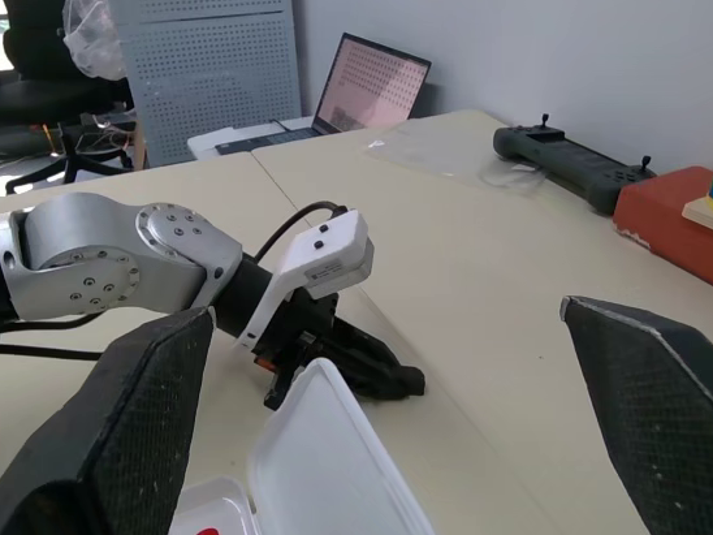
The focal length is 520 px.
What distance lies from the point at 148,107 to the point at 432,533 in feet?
4.666

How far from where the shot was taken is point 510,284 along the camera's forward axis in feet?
1.561

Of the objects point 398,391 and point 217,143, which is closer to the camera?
point 398,391

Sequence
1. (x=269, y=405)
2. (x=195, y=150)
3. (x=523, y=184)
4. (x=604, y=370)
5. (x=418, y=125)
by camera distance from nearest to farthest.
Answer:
(x=604, y=370) → (x=269, y=405) → (x=523, y=184) → (x=418, y=125) → (x=195, y=150)

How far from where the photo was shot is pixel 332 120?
1.191 metres

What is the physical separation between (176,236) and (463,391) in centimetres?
22.1

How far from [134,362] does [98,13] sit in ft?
4.980

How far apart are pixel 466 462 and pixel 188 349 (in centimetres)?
27.0

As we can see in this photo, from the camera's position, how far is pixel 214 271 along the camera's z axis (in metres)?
0.296

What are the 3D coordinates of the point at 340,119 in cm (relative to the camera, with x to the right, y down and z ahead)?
(-3.7, -33.8, 116.4)

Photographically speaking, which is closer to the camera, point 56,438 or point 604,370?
point 56,438

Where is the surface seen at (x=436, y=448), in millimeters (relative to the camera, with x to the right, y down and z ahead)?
(50, 114, 325)

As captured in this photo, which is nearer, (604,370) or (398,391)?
(604,370)

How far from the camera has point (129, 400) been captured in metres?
0.066

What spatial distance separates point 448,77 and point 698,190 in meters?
0.527

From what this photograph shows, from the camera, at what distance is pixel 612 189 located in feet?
1.873

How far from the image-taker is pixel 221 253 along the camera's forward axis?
304mm

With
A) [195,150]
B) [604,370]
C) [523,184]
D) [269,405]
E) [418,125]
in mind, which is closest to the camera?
[604,370]

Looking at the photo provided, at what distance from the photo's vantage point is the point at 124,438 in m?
0.064

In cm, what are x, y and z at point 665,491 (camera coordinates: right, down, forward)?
(4.4, 3.2, 7.4)

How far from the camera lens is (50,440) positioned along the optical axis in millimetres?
60

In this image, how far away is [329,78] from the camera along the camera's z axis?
1.213 m

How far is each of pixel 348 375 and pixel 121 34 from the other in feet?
4.142
